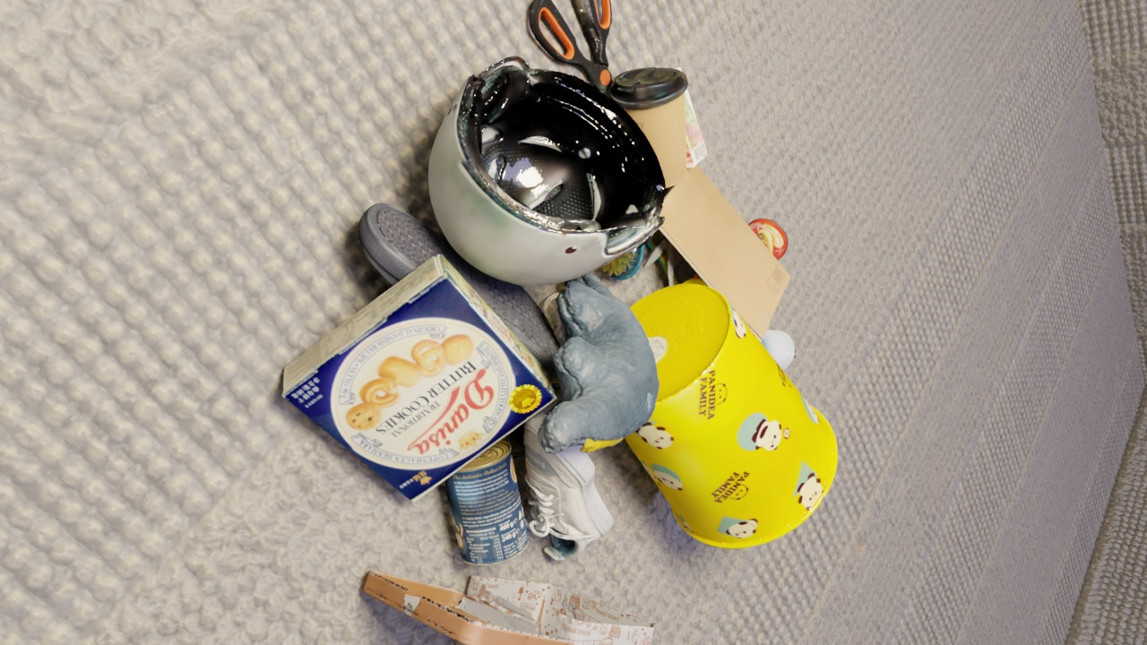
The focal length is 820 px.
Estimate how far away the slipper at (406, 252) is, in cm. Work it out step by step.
Edges: (358, 222), (555, 351)
True size across the line of sight: about 23.5 cm
Size in the image = sqrt((555 - 358)^2 + (351 - 222)^2) = 235 px
Depth = focal length * true size / size in the image = 820 * 23.5 / 235 = 82.0 cm
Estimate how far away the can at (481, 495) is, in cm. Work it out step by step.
Edges: (487, 449), (508, 559)
True size across the line of sight: about 11.7 cm
Size in the image = sqrt((508 - 487)^2 + (559 - 449)^2) = 112 px
Depth = focal length * true size / size in the image = 820 * 11.7 / 112 = 85.7 cm
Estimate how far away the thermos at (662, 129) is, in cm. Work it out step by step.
Edges: (619, 73), (682, 177)
True size across the line of sight: about 14.8 cm
Size in the image = sqrt((682 - 619)^2 + (177 - 73)^2) = 122 px
Depth = focal length * true size / size in the image = 820 * 14.8 / 122 = 99.5 cm
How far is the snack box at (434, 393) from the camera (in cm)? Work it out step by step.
Edges: (337, 441), (502, 320)
True size across the line of sight: about 18.9 cm
Size in the image = sqrt((502 - 337)^2 + (441 - 320)^2) = 205 px
Depth = focal length * true size / size in the image = 820 * 18.9 / 205 = 75.6 cm
